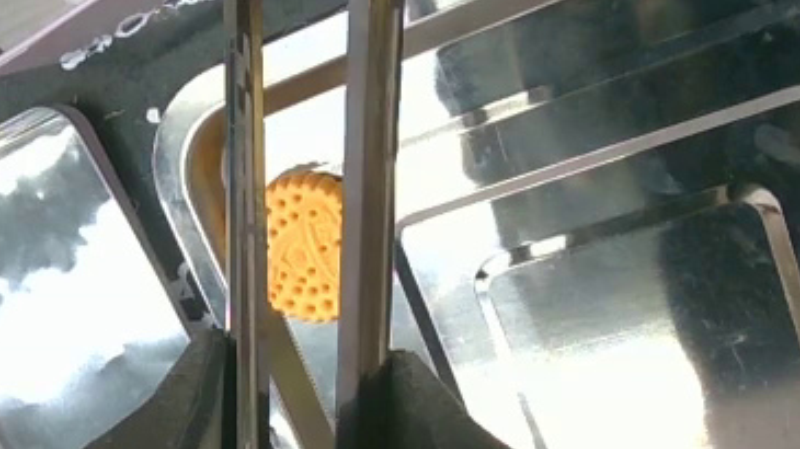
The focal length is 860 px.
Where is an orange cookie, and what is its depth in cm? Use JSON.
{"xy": [303, 202], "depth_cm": 26.6}
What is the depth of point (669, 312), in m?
0.257
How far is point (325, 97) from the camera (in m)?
0.264
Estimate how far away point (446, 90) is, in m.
0.254
